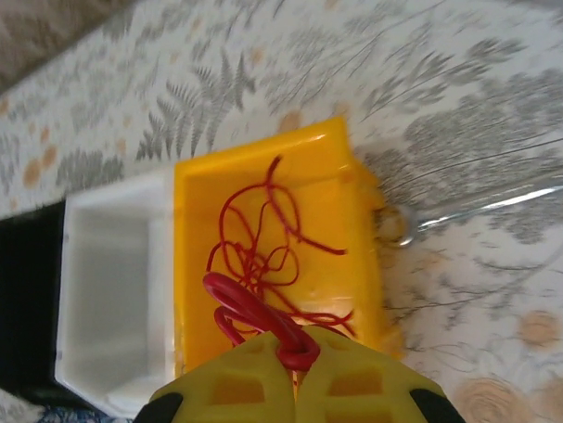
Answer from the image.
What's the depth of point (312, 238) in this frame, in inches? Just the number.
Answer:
10.6
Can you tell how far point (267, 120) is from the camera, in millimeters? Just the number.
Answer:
311
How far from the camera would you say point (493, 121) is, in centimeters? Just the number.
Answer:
22.5
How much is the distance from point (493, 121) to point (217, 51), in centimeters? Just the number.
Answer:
25.7
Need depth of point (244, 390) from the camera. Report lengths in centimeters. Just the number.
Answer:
7.4
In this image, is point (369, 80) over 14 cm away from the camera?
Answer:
yes
